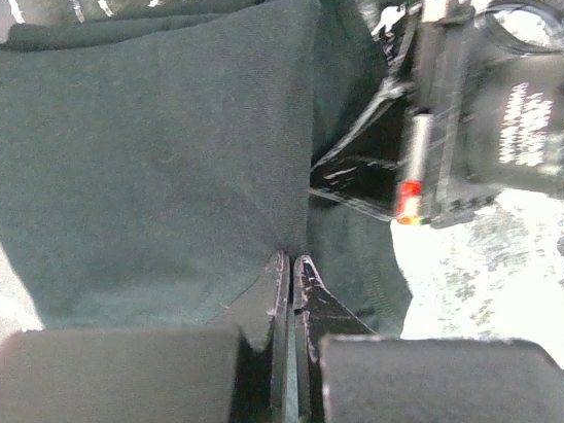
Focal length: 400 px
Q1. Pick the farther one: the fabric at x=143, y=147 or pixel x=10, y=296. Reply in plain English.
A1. Of the fabric at x=143, y=147 and pixel x=10, y=296, the more remote from the camera is pixel x=10, y=296.

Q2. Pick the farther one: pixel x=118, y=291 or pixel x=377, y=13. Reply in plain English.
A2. Of pixel x=118, y=291 and pixel x=377, y=13, the more remote from the camera is pixel x=118, y=291.

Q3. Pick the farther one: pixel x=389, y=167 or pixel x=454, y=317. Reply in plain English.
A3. Of pixel x=389, y=167 and pixel x=454, y=317, the more remote from the camera is pixel x=454, y=317.

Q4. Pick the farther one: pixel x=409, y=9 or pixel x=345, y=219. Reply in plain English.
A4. Of pixel x=409, y=9 and pixel x=345, y=219, the more remote from the camera is pixel x=345, y=219.

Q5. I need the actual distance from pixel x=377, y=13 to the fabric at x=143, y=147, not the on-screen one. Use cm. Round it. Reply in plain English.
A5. Measured in 3D, the distance from pixel x=377, y=13 to the fabric at x=143, y=147 is 15 centimeters.

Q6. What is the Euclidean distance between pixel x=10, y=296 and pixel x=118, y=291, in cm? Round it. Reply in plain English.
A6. Between pixel x=10, y=296 and pixel x=118, y=291, the distance is 11 centimeters.

